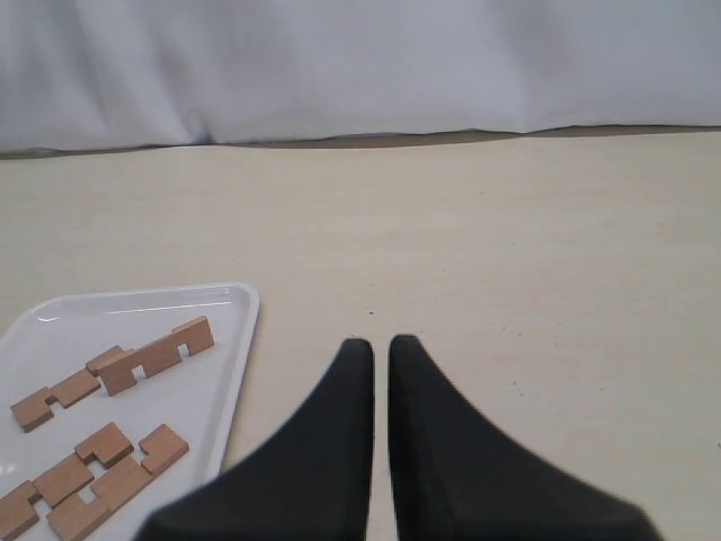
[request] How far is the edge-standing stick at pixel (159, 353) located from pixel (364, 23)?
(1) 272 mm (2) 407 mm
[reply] 2
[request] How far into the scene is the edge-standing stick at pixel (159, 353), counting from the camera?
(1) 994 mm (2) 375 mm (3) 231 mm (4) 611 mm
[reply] 2
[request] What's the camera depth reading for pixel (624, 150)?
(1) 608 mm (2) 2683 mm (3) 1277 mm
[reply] 1
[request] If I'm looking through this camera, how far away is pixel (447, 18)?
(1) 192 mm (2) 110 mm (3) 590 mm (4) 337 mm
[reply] 3
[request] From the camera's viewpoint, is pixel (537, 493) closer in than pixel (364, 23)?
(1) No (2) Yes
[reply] 2
